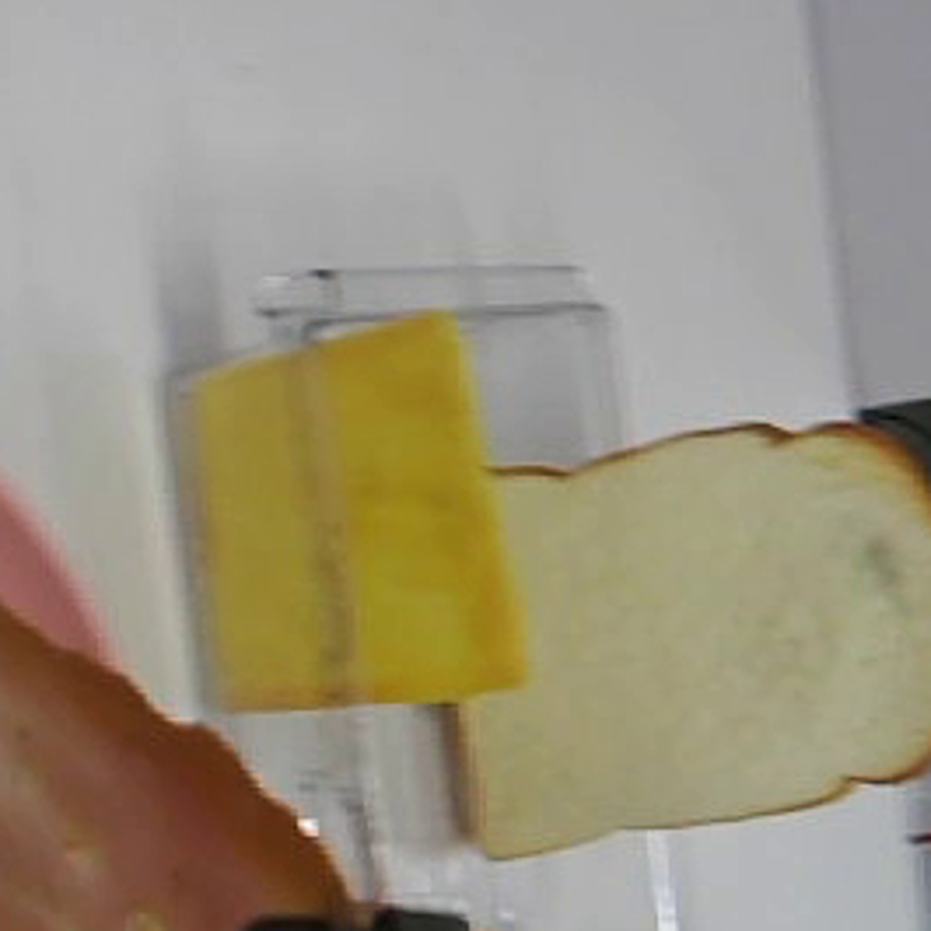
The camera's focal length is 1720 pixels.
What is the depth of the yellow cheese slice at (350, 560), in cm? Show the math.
Real size ≈ 7.8 cm
Opposite edges: (307, 346), (380, 703)
Size in the image = √((380 - 307)² + (703 - 346)²) = 364 px
Depth = focal length × real size / size in the image = 1720 × 7.8 / 364 = 36.9 cm
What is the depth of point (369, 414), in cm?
36.3
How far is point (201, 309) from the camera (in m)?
0.415
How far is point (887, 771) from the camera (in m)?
0.439
